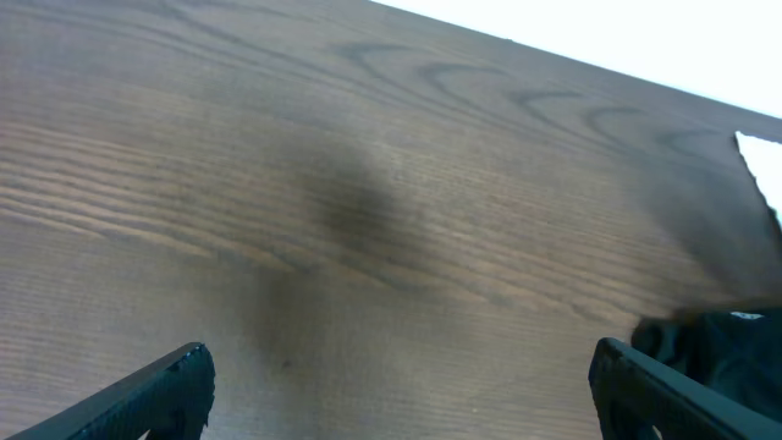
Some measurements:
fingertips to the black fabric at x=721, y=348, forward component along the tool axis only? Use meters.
About 0.202 m, forward only.
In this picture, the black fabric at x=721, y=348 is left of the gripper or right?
Looks like right.
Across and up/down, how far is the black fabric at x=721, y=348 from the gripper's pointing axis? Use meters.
It's 0.301 m to the right and 0.193 m down in the gripper's frame.
